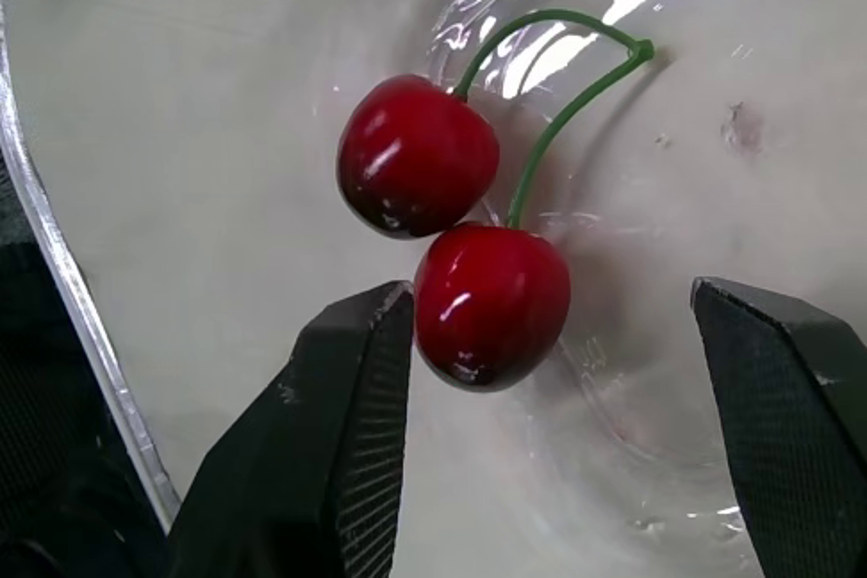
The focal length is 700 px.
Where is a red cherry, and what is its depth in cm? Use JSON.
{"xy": [418, 154], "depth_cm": 11.6}
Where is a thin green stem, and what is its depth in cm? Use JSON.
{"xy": [644, 49], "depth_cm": 12.2}
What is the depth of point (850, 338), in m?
0.080
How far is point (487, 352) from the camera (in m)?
0.111
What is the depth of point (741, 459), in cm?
9.6
